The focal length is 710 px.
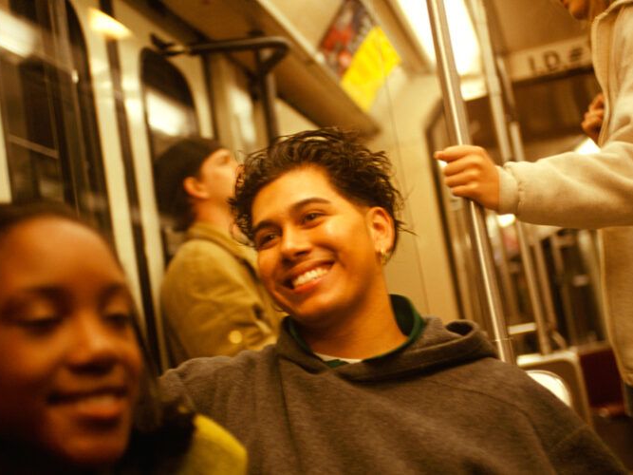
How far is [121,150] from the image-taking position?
2.55 metres

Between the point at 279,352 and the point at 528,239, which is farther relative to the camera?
the point at 528,239

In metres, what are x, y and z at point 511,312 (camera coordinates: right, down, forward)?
(0.78, 0.30, 2.87)

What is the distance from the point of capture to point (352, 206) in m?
1.54

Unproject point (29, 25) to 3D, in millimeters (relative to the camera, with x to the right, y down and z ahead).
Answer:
(-785, -581, 1939)

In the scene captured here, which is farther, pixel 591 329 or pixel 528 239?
pixel 591 329

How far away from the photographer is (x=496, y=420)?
4.25ft

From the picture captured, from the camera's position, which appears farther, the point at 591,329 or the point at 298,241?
the point at 591,329

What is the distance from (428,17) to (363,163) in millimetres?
420

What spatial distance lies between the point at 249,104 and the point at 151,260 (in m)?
1.32

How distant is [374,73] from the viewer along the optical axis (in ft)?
9.70

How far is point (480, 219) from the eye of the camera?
161 centimetres

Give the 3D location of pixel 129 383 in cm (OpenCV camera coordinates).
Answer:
(-21, 16, 79)

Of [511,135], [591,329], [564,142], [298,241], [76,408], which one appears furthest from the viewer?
[591,329]

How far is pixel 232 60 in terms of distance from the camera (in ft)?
11.8

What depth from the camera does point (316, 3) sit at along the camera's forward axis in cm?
344

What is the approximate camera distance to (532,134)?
3.22 metres

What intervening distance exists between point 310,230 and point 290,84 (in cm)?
250

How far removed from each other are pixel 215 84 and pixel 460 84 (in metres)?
1.97

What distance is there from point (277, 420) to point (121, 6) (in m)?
1.67

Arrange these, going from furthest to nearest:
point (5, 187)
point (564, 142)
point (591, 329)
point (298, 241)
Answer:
point (591, 329)
point (564, 142)
point (5, 187)
point (298, 241)

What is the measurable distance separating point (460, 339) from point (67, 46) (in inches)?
56.1

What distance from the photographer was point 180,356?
2.35 m
